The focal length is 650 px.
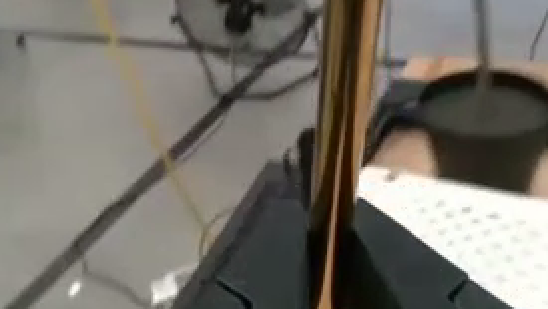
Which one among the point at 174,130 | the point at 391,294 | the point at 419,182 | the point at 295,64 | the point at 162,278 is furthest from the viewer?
the point at 295,64

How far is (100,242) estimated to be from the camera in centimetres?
201.7

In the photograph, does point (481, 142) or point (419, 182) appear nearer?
point (419, 182)

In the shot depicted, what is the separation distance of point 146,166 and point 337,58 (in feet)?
7.513

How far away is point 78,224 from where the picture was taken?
2093 millimetres

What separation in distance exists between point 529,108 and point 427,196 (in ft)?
0.688

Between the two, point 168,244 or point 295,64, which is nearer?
point 168,244

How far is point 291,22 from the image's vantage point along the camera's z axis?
2.632 m

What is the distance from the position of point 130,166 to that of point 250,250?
7.577ft

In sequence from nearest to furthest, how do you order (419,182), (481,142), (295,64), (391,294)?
(391,294), (419,182), (481,142), (295,64)

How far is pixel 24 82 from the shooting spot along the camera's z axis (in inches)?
120.57

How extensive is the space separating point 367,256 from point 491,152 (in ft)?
1.600

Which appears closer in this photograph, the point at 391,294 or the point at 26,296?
the point at 391,294

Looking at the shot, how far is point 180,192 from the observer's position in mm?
2173

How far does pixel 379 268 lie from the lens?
79 millimetres

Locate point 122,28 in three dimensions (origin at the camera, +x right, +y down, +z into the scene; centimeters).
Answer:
(-81.9, -67.9, 342.4)

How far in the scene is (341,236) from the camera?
9.3cm

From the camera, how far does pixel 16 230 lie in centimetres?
211.7

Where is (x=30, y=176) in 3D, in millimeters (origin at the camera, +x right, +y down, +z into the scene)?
(-902, 80, 2372)

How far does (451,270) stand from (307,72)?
2.709m

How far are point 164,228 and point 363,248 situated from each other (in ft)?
6.530

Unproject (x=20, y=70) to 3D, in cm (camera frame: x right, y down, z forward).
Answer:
(-128.6, -42.5, 321.0)

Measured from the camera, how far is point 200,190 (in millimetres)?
2168
